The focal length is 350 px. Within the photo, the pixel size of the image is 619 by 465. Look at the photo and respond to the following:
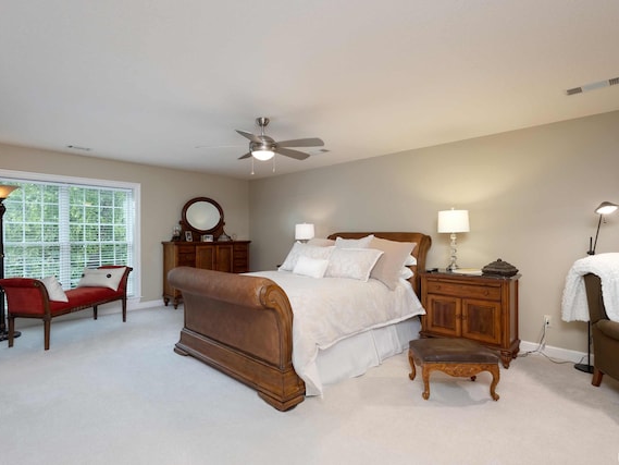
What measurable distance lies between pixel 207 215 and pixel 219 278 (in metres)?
3.76

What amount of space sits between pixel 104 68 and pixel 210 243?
150 inches

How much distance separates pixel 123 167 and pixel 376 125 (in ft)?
13.4

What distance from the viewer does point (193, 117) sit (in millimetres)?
3407

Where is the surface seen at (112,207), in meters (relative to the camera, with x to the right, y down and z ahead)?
(-3.15, -0.40, 5.50)

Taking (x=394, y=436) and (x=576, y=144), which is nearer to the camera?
(x=394, y=436)

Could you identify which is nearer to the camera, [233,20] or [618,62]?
[233,20]

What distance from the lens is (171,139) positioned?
4211mm

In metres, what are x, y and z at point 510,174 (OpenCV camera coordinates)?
(2.24, -0.64, 3.89)

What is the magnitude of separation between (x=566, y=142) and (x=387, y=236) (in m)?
2.17

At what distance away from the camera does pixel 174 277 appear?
3473 mm

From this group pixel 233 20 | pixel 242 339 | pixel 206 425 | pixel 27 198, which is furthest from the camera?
pixel 27 198

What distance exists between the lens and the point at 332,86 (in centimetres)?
273

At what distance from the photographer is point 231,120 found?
3479 mm

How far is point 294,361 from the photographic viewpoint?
2.58 meters

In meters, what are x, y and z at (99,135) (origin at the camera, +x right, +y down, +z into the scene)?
(-2.45, -1.13, 4.01)

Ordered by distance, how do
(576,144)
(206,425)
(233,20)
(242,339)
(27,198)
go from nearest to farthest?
(233,20) → (206,425) → (242,339) → (576,144) → (27,198)

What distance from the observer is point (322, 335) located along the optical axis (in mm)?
2816

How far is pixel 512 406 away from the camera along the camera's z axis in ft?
8.33

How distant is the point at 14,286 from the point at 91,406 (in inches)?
81.1

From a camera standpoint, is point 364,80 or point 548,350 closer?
point 364,80

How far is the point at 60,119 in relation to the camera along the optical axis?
3.44 m

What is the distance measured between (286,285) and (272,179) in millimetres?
3846
